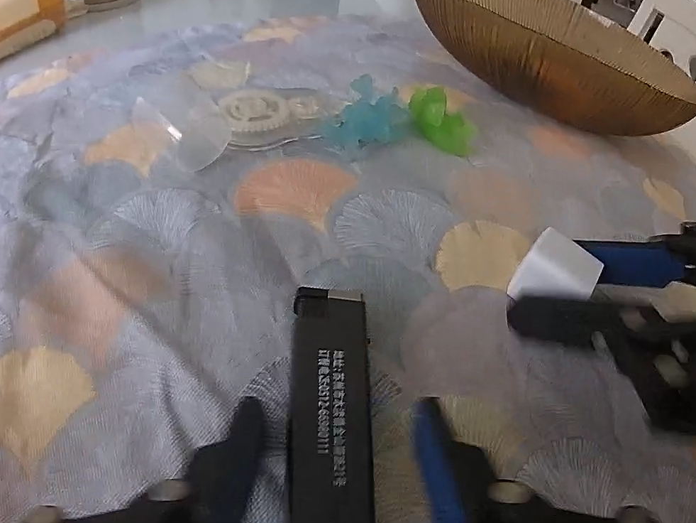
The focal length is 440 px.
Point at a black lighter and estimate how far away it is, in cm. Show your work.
Location: (330, 413)
Opposite edges: (290, 418), (370, 415)
Apparent size = sqrt((370 - 290)**2 + (418 - 415)**2) = 80 px
Real size ~ 2.2 cm
Distance from the camera = focal length * real size / apparent size = 440 * 2.2 / 80 = 12.1 cm
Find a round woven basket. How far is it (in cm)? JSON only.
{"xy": [523, 38], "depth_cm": 20.0}
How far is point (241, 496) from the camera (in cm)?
8.9
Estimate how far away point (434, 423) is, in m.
0.097
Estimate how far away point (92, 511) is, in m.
0.101
